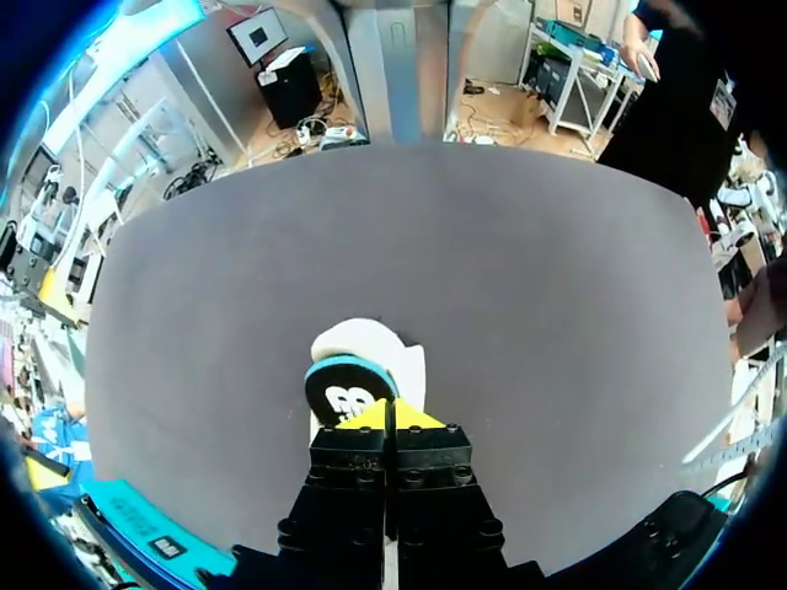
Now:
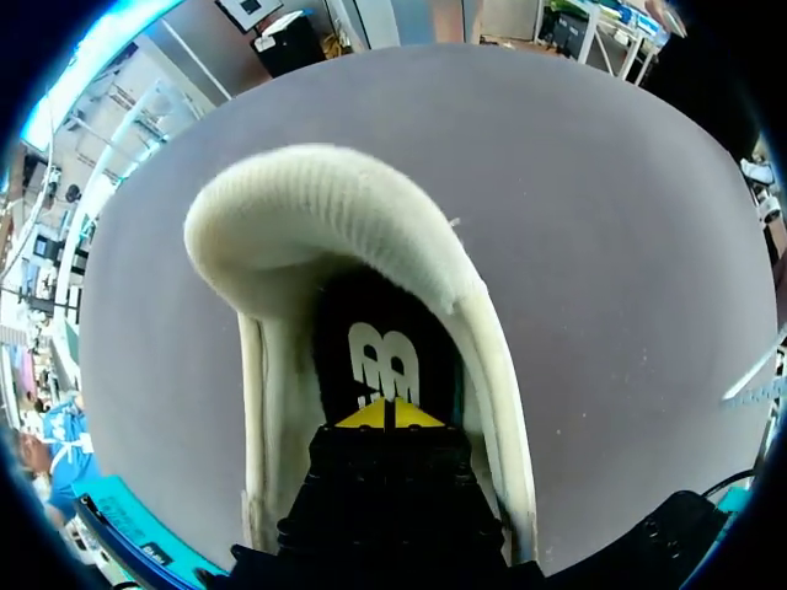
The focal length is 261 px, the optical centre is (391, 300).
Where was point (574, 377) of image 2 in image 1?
[479, 400]
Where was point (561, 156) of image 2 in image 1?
[488, 258]
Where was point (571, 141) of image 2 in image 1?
[499, 244]
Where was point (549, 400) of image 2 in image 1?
[462, 411]
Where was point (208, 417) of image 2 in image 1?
[247, 423]
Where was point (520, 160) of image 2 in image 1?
[457, 265]
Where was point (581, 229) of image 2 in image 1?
[491, 311]
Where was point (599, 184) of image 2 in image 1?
[513, 277]
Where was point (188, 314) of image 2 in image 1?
[232, 352]
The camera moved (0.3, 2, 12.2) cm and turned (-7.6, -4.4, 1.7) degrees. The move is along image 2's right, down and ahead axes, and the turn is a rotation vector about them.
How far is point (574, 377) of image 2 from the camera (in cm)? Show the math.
Match in image 1: (479, 400)
Lens distortion: too large to triangulate
Estimated depth ≈ 11.8 cm
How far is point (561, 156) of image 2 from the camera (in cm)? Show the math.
Match in image 1: (488, 258)
Lens distortion: too large to triangulate
Estimated depth ≈ 14.2 cm
